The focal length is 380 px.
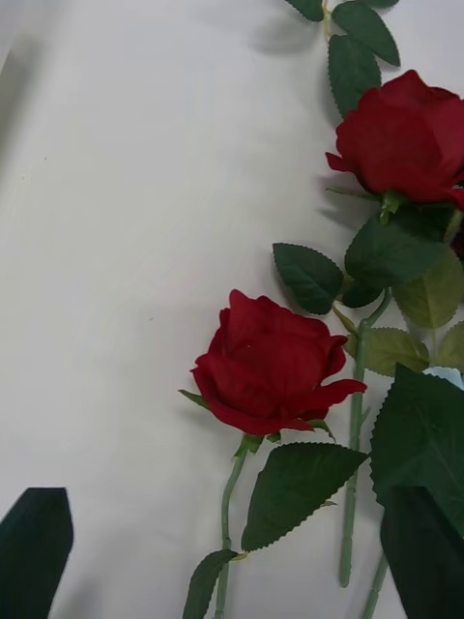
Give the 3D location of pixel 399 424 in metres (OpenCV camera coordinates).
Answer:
(0.096, 0.065, 0.214)

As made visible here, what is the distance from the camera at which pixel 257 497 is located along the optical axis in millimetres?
189

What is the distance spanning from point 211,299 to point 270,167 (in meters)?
0.096

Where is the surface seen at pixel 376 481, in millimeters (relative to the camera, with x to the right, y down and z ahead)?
(84, 99, 217)

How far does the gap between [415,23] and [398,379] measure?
0.835ft

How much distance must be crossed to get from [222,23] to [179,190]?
119 millimetres

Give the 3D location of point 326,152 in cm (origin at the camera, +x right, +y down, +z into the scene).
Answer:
(6.1, -9.9, 23.8)

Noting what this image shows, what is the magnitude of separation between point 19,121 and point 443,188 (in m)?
0.251

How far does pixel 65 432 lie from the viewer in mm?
229

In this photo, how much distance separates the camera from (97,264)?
0.235 m

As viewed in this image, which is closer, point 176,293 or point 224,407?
point 224,407

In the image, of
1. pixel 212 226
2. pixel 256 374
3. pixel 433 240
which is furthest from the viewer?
pixel 212 226

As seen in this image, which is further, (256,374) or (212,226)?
(212,226)

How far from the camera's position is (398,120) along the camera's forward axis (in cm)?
19.6

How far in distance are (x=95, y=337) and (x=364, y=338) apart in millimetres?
174

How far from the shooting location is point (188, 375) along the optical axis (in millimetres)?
240

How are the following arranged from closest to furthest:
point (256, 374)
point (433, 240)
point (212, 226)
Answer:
1. point (256, 374)
2. point (433, 240)
3. point (212, 226)

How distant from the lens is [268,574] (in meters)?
0.241

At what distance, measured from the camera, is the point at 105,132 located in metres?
0.239

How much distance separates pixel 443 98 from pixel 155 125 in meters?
0.167

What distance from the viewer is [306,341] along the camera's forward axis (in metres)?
0.190

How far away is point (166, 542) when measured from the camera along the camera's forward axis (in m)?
0.234

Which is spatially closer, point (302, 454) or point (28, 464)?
point (302, 454)
